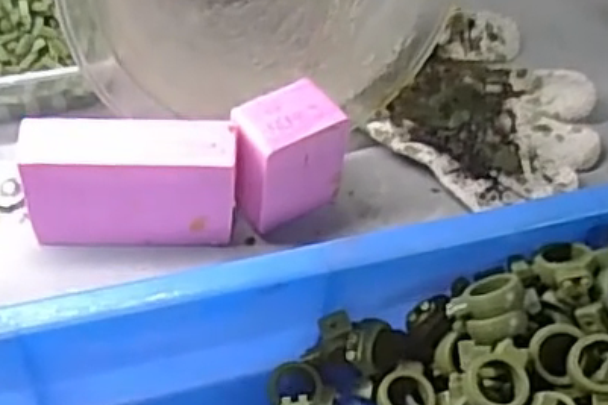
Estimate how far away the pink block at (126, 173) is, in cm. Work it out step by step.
Opposite edges: (21, 182), (235, 182)
Physical size: about 11.5 cm
Apparent size = 235 - 21 = 214 px
Focal length: about 870 px
Depth = focal length * physical size / apparent size = 870 * 11.5 / 214 = 46.8 cm
